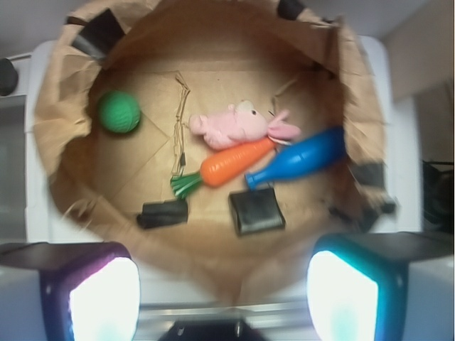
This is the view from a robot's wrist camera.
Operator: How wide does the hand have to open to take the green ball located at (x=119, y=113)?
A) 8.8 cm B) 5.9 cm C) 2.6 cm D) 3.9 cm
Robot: D
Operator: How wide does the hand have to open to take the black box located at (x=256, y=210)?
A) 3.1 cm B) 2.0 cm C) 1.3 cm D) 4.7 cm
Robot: D
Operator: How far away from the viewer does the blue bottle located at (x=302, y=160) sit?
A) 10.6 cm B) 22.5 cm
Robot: B
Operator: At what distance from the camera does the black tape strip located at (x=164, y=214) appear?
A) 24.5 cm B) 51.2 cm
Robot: A
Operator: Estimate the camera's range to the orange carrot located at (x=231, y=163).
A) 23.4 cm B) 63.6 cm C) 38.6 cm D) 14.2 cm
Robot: A
